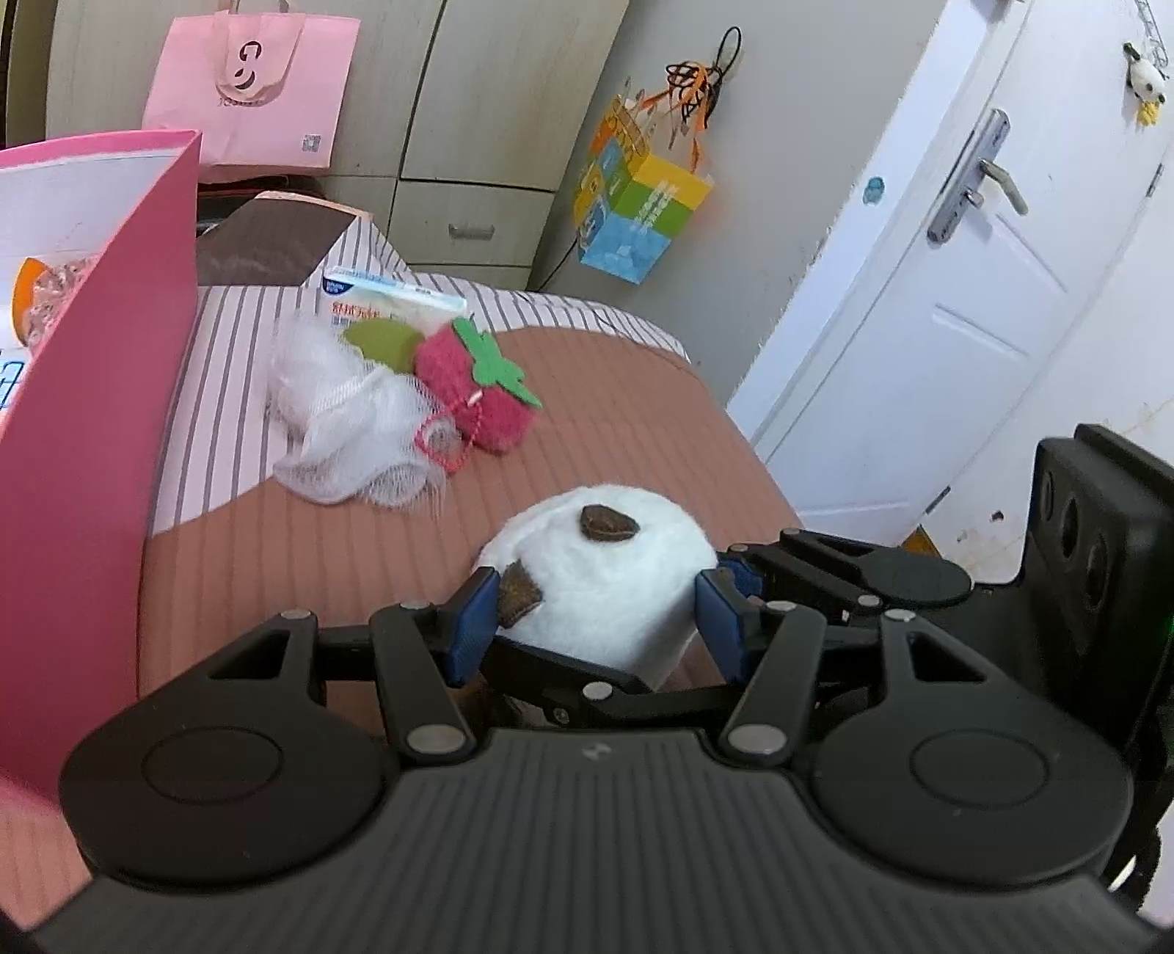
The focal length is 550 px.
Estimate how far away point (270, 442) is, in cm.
22.1
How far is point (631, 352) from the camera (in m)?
0.391
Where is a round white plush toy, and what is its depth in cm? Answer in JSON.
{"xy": [596, 568], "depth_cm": 14.6}
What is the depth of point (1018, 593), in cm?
14.0
